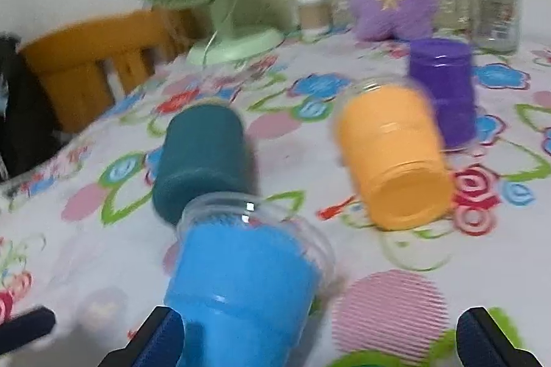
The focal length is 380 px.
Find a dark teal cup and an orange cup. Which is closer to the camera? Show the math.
Dark teal cup: at (205, 151), depth ≈ 23.4 cm
Orange cup: at (388, 134), depth ≈ 21.0 cm
Comparison: 21.0 < 23.4
Closer to the camera: orange cup
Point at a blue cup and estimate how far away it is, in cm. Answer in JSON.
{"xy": [249, 275], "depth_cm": 13.8}
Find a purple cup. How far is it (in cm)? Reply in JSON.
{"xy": [438, 61], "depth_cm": 24.7}
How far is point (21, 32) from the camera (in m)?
0.743
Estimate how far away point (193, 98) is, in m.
0.451
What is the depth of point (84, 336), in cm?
19.2
